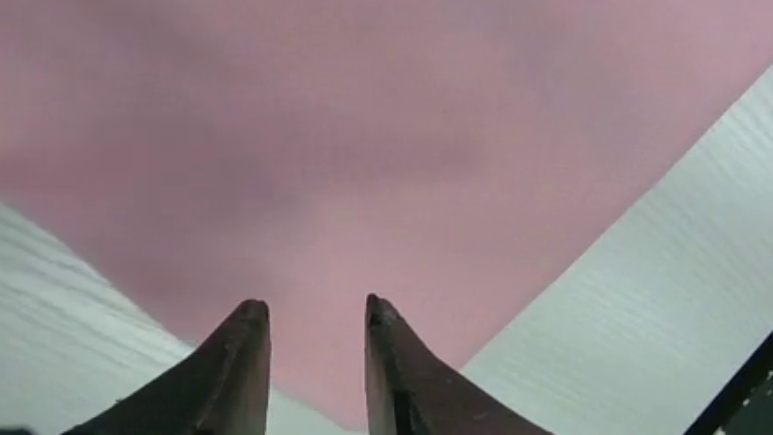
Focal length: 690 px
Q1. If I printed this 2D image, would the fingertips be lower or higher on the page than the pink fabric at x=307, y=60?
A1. Lower.

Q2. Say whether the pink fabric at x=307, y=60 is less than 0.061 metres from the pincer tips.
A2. No.

